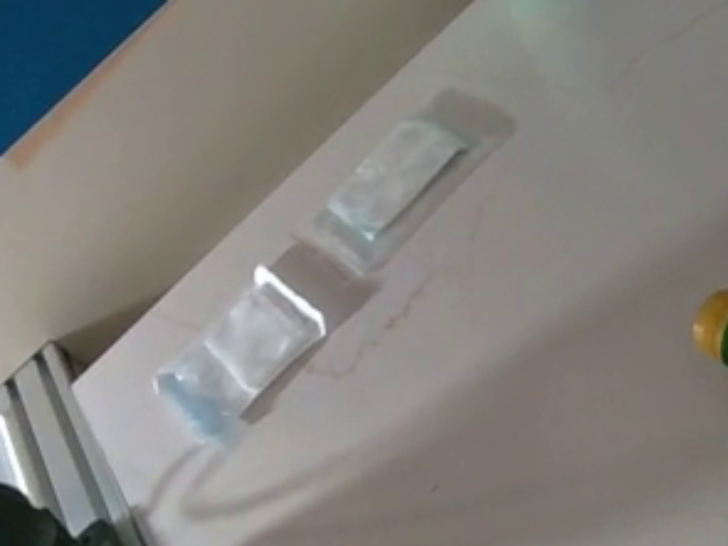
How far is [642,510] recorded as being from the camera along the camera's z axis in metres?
0.40

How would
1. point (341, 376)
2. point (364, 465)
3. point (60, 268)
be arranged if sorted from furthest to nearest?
point (60, 268) → point (341, 376) → point (364, 465)

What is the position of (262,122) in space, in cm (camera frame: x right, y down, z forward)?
(-7.6, -11.3, 76.8)

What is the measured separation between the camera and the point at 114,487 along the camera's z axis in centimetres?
61.1

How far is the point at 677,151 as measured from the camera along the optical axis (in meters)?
0.52

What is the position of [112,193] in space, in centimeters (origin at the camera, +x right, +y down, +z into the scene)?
(-18.3, -5.6, 73.8)

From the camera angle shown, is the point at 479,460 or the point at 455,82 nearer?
the point at 479,460

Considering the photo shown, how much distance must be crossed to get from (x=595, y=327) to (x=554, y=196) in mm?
104

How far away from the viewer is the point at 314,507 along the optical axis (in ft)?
1.66

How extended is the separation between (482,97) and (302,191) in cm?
14.3

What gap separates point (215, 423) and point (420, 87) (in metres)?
0.28

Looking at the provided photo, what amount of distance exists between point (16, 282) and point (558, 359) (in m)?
0.43

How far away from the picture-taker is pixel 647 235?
1.632 feet

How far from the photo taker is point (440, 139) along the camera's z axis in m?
0.64

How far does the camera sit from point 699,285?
45.9 centimetres

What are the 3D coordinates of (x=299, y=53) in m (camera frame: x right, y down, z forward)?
(-0.047, -0.163, 0.758)

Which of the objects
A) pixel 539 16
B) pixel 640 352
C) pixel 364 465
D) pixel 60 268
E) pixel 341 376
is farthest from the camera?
pixel 60 268

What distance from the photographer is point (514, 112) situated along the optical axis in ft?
2.05

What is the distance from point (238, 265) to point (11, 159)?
16.9cm

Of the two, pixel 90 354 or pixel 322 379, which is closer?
pixel 322 379

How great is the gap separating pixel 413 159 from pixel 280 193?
0.392 ft

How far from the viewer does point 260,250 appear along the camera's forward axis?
68.4 cm
